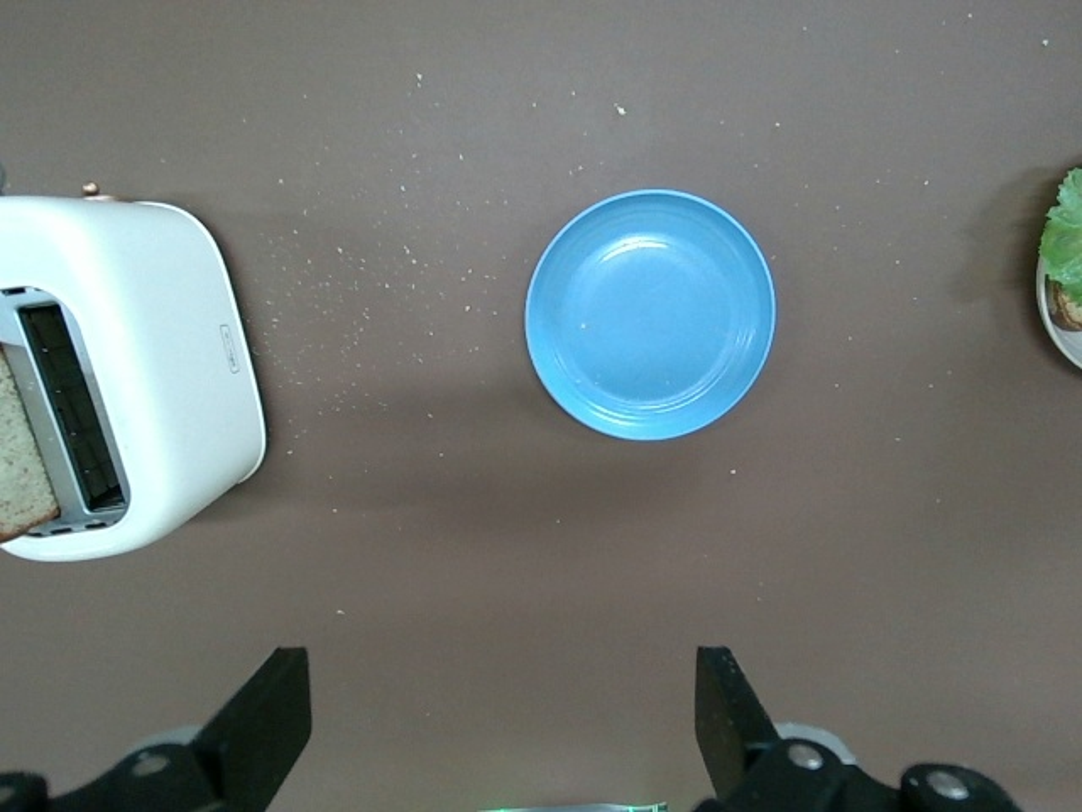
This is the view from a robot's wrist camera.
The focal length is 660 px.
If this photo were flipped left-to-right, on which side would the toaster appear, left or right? right
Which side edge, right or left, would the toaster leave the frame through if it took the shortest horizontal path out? left
